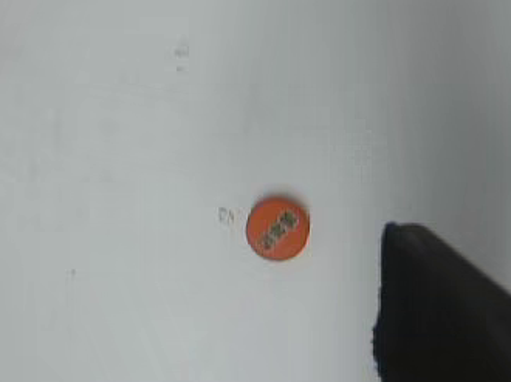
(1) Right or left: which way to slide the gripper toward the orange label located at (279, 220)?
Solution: Right
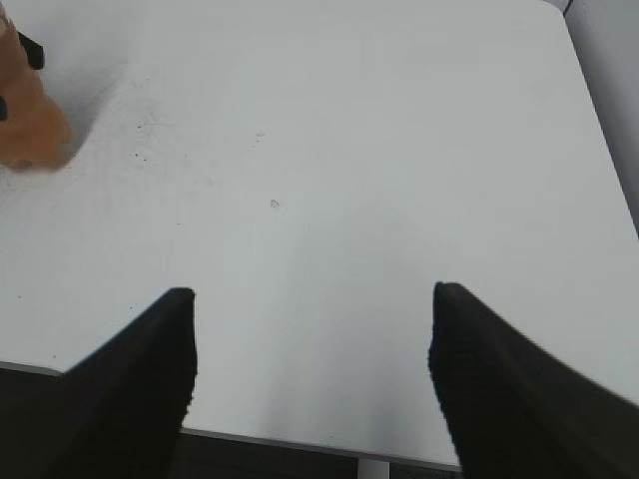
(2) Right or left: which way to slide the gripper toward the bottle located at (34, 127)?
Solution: Left
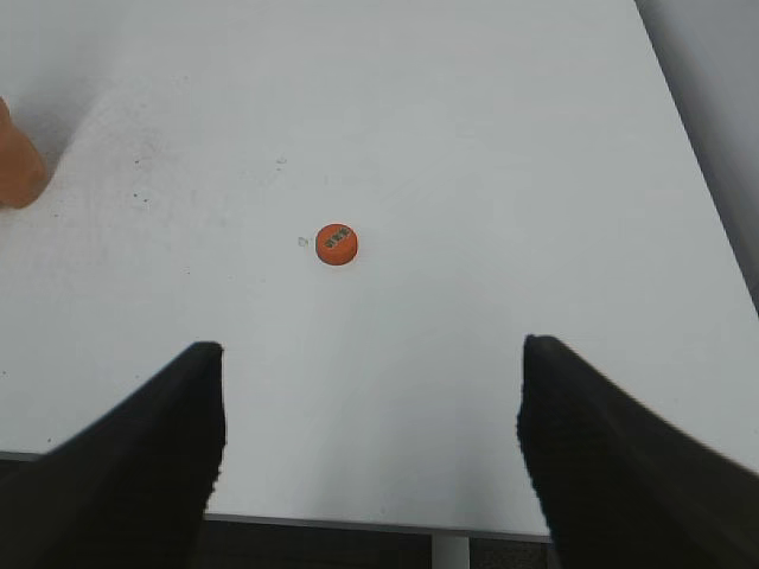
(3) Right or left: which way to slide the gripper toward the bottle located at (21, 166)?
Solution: Left
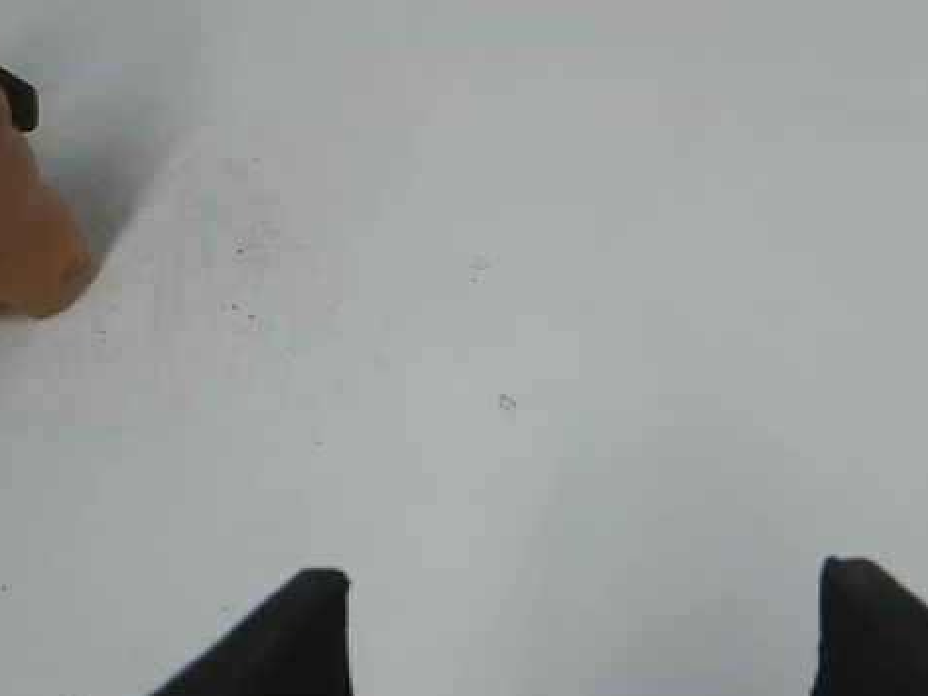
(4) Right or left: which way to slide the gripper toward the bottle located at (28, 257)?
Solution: Left
